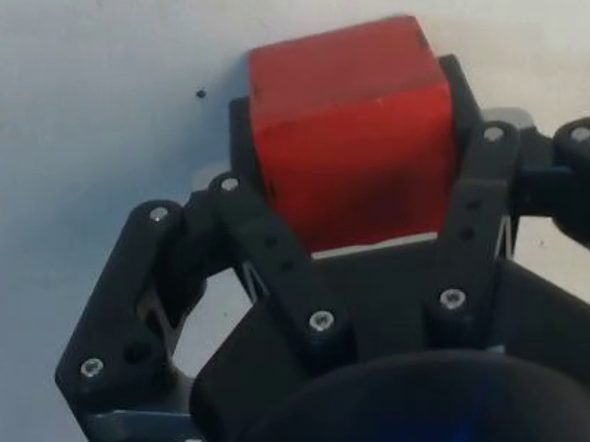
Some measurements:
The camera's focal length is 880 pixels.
distance from the spot at pixel <118, 41> to the spot at pixel <118, 183> (m) = 0.048
the spot at pixel <9, 439> range from camera (m) = 0.339
camera depth of the spot at pixel <41, 47> (m) = 0.256
dist the spot at pixel <576, 18> to the spot at pixel <9, 439> (m) = 0.252
the spot at pixel <576, 18> camera range (m) = 0.270
the spot at pixel <486, 85> depth (m) = 0.279
